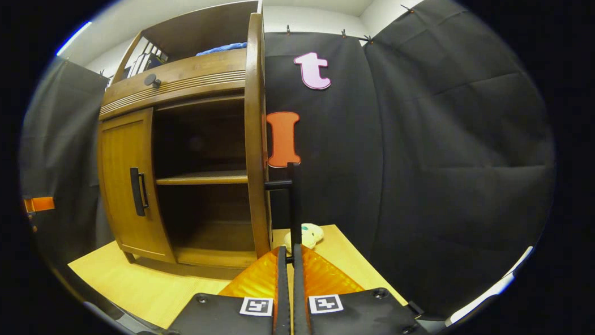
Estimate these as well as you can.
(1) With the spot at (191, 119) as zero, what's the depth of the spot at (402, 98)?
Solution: 23.6 cm
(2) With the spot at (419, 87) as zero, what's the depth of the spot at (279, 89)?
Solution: 23.7 cm
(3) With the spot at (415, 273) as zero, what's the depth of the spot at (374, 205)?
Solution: 32.5 cm
